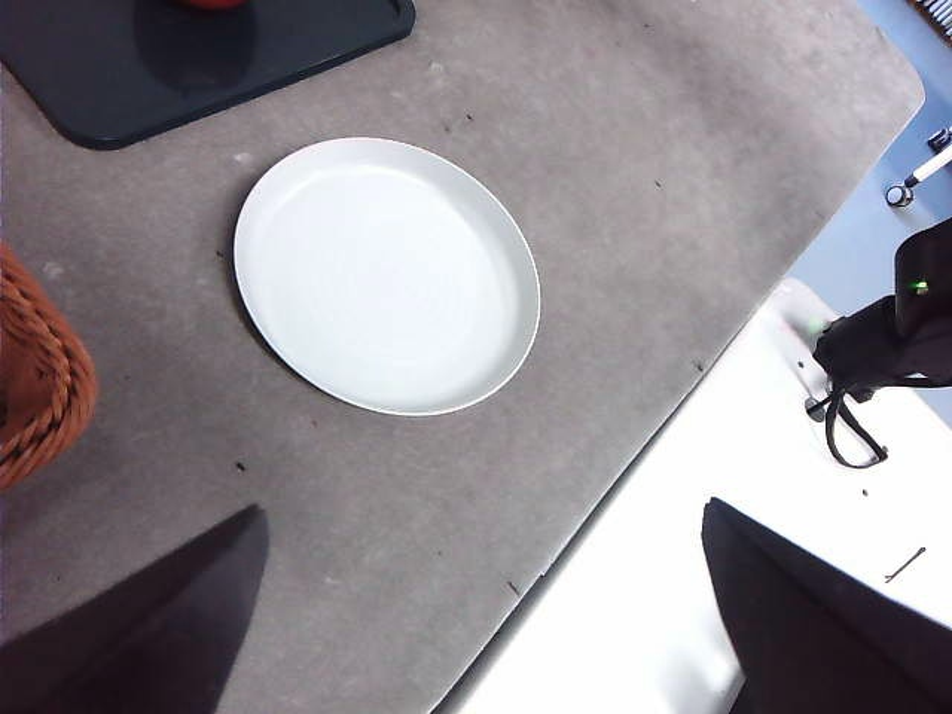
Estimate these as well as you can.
**Question:** Relative to my gripper, is the wicker basket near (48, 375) on the left or the right?
**Answer:** left

**Question:** If the gripper moves 40 centimeters in the direction it points, is it still short of the wicker basket, or not? Return a boolean.
**Answer:** False

